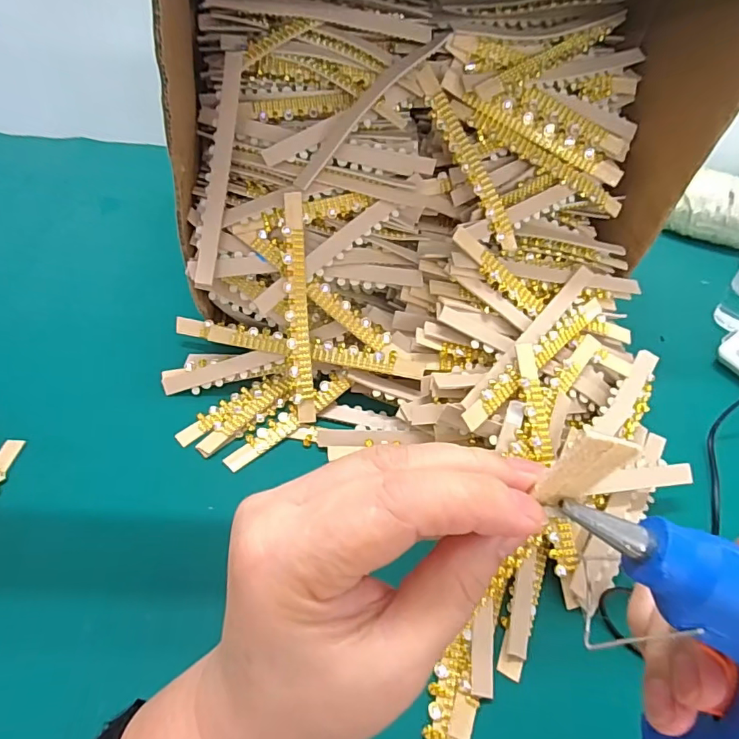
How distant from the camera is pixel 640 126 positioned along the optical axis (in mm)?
519

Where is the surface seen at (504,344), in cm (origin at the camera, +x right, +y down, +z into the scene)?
(11.5, -2.1, 43.3)

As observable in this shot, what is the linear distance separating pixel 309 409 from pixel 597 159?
0.377 meters

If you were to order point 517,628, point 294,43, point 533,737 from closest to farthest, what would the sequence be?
1. point 533,737
2. point 517,628
3. point 294,43

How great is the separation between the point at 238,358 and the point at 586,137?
15.87 inches

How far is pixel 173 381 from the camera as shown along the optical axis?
0.460 m

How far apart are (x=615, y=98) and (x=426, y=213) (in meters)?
0.228

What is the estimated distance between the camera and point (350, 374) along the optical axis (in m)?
0.458

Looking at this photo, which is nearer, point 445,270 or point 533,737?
point 533,737

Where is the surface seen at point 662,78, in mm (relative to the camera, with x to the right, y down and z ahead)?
(275, -273, 491)

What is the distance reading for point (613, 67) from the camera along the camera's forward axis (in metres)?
0.514

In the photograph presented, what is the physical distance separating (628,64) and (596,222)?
15.1 cm

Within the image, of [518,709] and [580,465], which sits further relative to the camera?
[518,709]

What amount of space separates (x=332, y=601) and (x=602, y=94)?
0.570 metres

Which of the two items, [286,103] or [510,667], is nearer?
[510,667]

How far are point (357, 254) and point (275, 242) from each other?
0.074 meters

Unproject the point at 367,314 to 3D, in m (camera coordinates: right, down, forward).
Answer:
(-0.002, -0.050, 0.458)

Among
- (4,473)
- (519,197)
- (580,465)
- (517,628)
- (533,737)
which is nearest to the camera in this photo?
(580,465)

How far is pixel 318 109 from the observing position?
19.14 inches

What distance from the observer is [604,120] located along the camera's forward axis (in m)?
0.519

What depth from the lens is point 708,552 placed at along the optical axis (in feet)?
0.432

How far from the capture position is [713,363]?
1.877 feet

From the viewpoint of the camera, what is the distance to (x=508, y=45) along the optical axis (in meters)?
0.484
